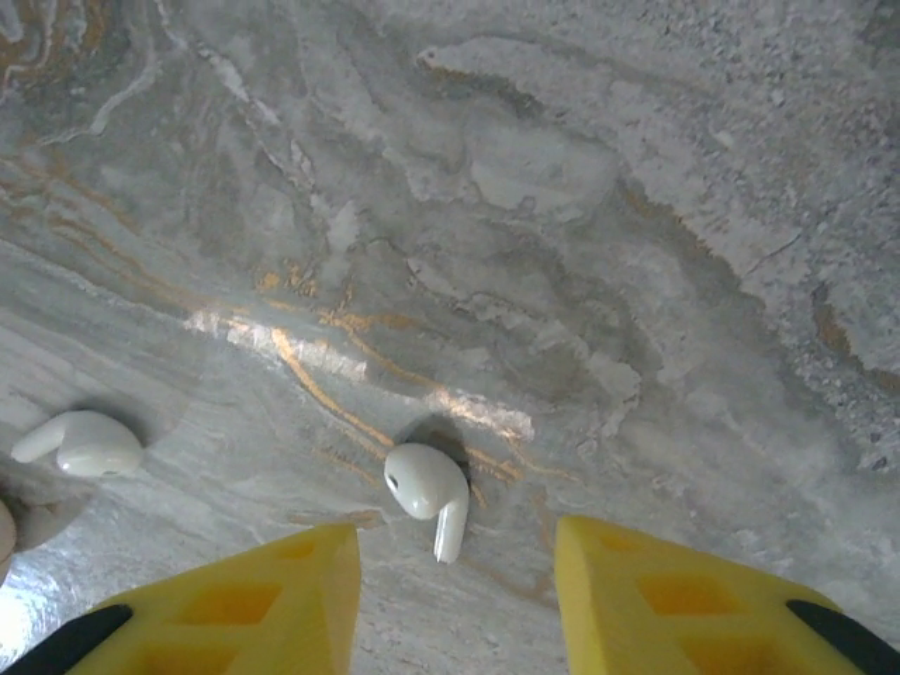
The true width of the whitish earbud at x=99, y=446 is 1.4 cm.
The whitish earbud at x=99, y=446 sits 12.2 cm from the camera.
